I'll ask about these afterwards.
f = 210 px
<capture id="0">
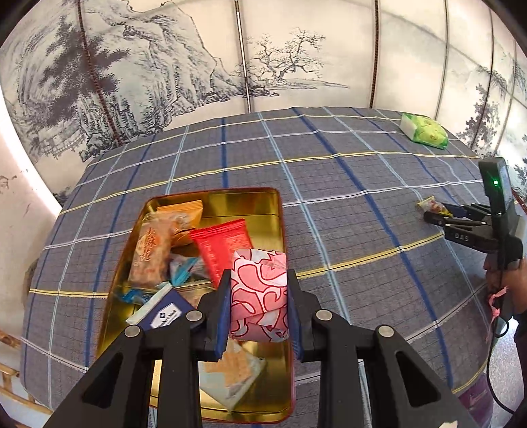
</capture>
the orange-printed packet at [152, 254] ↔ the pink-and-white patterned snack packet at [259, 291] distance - 15.1 centimeters
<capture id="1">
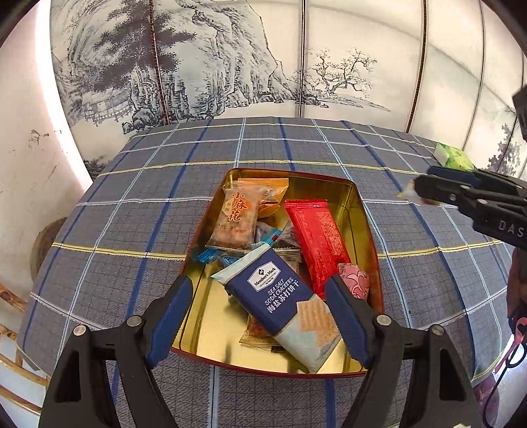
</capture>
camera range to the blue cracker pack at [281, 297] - 16.3 centimeters
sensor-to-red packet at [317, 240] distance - 20.8 centimeters
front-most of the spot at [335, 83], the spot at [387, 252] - the spot at [387, 252]
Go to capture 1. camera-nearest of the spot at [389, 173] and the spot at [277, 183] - the spot at [277, 183]
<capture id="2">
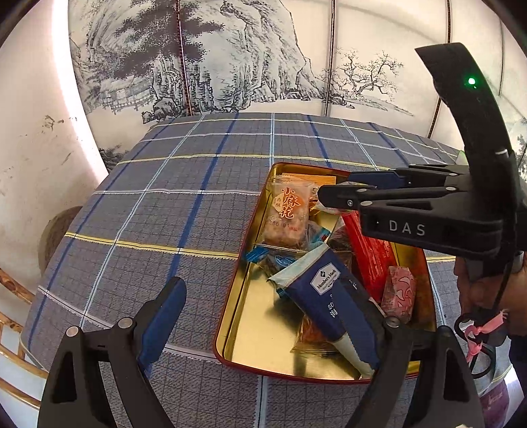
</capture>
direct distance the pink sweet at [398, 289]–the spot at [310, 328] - 8.9 centimeters
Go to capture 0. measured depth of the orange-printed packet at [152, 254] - 19.5 centimeters
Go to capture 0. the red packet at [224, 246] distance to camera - 20.0 centimeters
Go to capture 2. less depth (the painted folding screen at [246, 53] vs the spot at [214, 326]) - the spot at [214, 326]
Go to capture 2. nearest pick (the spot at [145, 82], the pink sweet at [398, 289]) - the pink sweet at [398, 289]
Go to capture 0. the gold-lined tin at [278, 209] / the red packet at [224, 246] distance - 7.2 centimeters
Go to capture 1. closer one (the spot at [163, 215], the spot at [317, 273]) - the spot at [317, 273]
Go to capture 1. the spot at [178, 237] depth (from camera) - 25.8 centimeters
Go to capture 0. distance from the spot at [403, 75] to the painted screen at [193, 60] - 82.5 centimeters
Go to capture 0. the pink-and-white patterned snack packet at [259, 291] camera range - 9.7 centimeters
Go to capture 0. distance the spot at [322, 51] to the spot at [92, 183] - 81.7 centimeters
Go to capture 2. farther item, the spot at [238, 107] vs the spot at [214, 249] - the spot at [238, 107]
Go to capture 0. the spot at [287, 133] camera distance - 45.0 centimeters
